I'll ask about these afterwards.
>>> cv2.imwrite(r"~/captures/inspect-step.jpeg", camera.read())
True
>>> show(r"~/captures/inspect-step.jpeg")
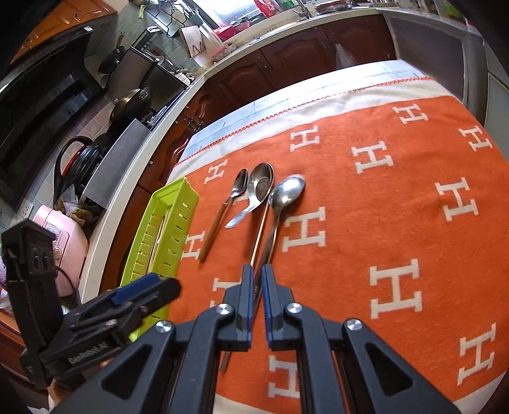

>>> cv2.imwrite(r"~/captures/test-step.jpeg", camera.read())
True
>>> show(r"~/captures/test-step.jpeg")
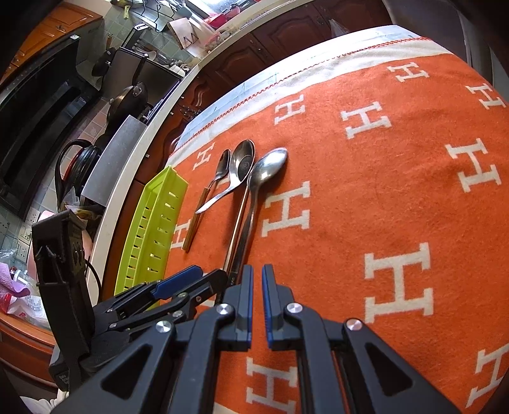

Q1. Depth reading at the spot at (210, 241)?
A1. 21.7 cm.

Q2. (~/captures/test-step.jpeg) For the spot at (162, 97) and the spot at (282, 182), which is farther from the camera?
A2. The spot at (162, 97).

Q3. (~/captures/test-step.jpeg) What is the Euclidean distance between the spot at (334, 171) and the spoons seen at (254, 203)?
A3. 8.0 cm.

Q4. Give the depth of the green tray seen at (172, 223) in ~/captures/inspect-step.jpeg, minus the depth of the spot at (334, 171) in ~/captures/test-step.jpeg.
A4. 12.8 cm.

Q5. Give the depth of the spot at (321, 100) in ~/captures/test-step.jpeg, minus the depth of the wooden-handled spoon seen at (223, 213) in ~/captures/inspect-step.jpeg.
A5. -7.5 cm.

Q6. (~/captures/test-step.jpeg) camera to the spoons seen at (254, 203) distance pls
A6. 18.5 cm.

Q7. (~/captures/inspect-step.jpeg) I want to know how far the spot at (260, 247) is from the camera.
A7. 21.8 cm.

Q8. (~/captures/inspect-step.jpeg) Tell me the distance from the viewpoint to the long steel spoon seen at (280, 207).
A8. 21.4 cm.

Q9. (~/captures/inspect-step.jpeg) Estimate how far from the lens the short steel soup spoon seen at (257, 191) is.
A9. 25.5 cm.

